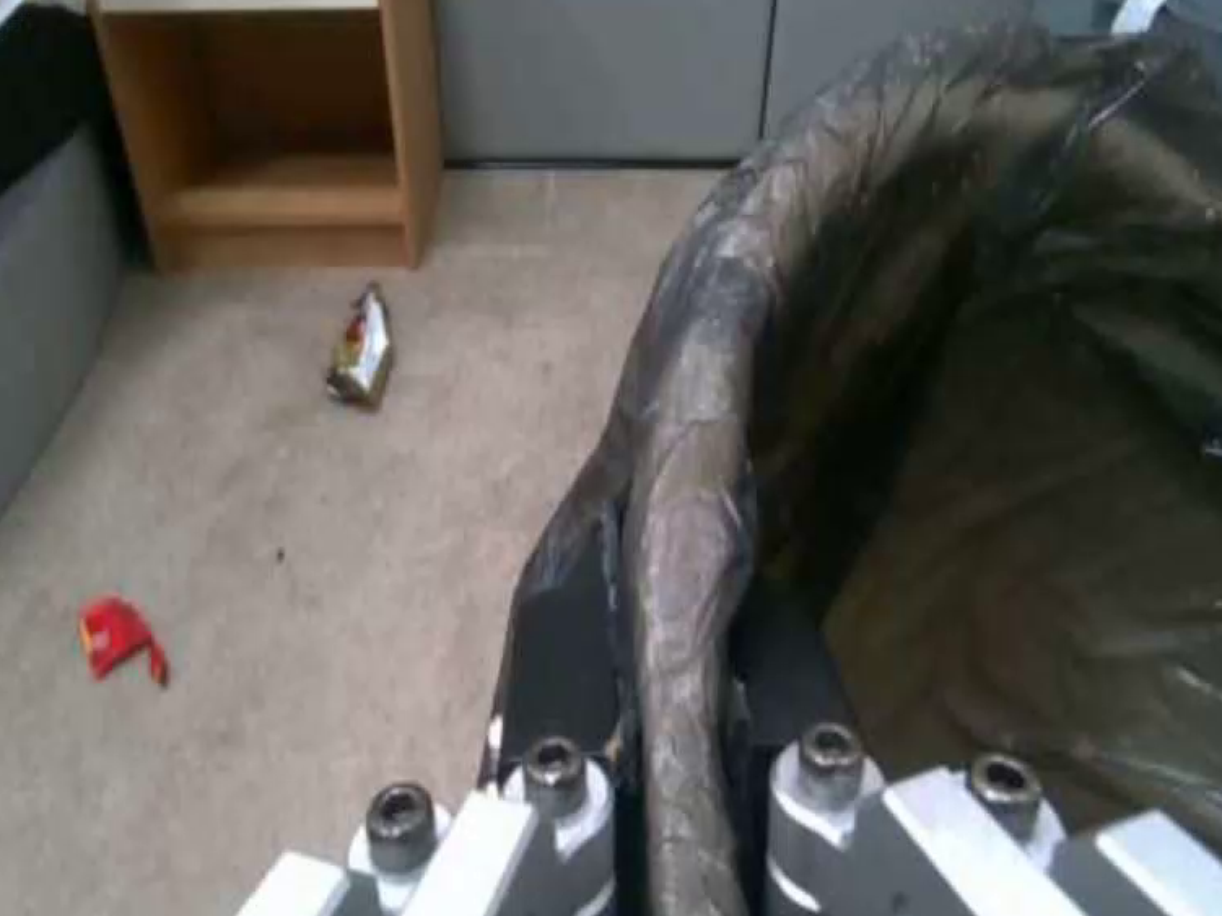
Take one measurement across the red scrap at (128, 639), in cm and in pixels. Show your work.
Physical span: about 7.2 cm
Endpoints: (80, 636), (158, 642)
Span in the image = sqrt((158 - 80)^2 + (642 - 636)^2) = 78 px
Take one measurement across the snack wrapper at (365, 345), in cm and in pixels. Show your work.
Physical span: about 15.5 cm
Endpoints: (348, 404), (382, 294)
Span in the image = sqrt((382 - 348)^2 + (404 - 294)^2) = 115 px
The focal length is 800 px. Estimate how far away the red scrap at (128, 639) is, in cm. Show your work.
Distance from the camera = focal length * physical span / span in the image = 800 * 7.2 / 78 = 73.8 cm
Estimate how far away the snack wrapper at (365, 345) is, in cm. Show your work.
Distance from the camera = focal length * physical span / span in the image = 800 * 15.5 / 115 = 107.8 cm
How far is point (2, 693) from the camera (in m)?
0.71
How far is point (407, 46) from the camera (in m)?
1.15
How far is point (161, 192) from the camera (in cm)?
119.4
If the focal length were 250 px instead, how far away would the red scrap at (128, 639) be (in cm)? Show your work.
Distance from the camera = focal length * physical span / span in the image = 250 * 7.2 / 78 = 23.1 cm
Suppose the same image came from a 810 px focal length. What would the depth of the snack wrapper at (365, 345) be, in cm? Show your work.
Distance from the camera = focal length * physical span / span in the image = 810 * 15.5 / 115 = 109.2 cm
